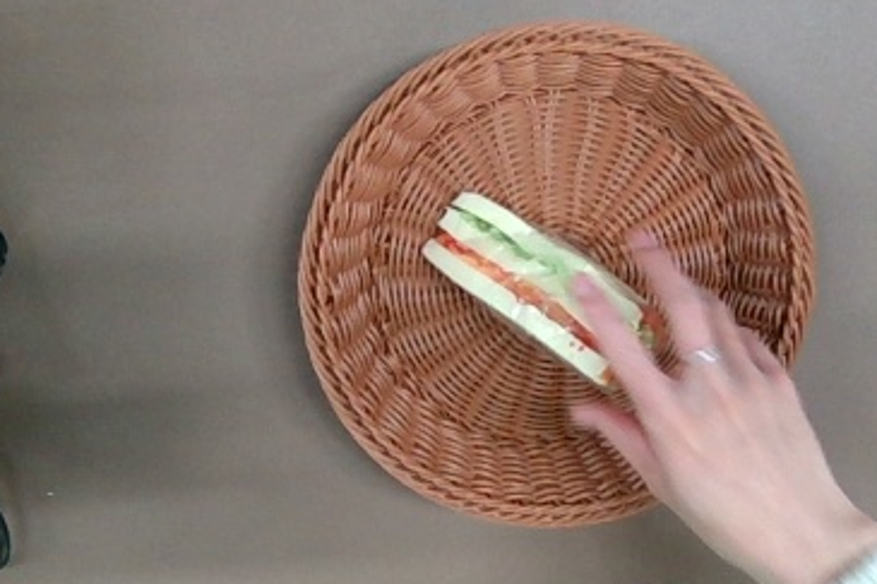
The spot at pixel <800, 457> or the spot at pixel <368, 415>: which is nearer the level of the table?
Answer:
The spot at pixel <368, 415>
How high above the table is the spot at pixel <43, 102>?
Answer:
0.0 centimeters
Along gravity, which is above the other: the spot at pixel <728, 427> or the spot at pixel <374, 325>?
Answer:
The spot at pixel <728, 427>
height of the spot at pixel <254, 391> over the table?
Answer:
0.0 centimeters
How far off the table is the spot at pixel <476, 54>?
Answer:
5.1 centimeters
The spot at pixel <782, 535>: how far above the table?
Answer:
18.6 centimeters
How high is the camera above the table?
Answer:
55.9 centimeters
